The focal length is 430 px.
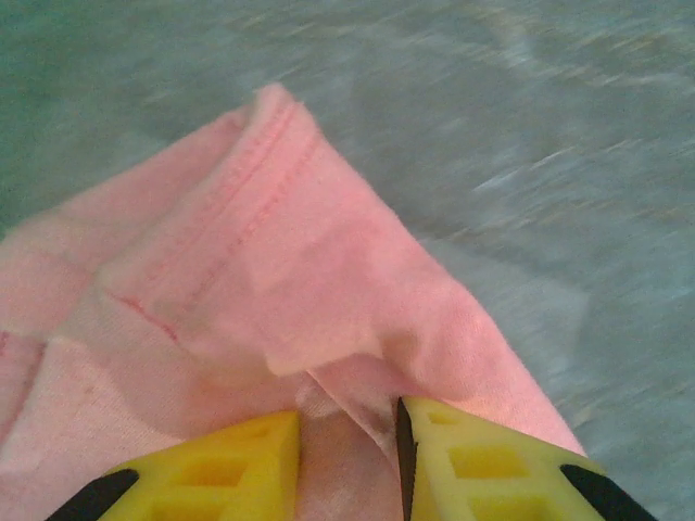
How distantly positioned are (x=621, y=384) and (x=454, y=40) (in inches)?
3.87

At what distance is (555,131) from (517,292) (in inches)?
1.64

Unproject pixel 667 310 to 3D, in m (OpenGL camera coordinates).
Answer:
(0.087, -0.013, -0.114)

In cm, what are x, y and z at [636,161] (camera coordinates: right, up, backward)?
(7.7, 2.6, -11.1)

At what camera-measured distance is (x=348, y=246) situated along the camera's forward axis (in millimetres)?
92

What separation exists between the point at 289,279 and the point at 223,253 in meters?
0.014

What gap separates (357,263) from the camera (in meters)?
0.092

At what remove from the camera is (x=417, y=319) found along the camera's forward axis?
0.320 ft

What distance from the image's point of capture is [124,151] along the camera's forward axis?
9.1 centimetres

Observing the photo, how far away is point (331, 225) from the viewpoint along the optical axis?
9.0cm

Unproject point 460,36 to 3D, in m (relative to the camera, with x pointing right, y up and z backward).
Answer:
(0.029, 0.055, -0.103)

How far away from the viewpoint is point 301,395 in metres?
0.091

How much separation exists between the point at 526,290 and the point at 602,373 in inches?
1.24

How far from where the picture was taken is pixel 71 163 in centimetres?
9.0

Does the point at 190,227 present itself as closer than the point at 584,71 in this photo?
Yes

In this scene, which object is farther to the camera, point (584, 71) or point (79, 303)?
point (584, 71)

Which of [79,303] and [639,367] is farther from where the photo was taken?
[639,367]

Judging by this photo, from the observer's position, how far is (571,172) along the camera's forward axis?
0.355 ft

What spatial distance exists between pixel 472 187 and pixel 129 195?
0.077m

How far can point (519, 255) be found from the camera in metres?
0.106

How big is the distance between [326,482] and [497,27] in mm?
116
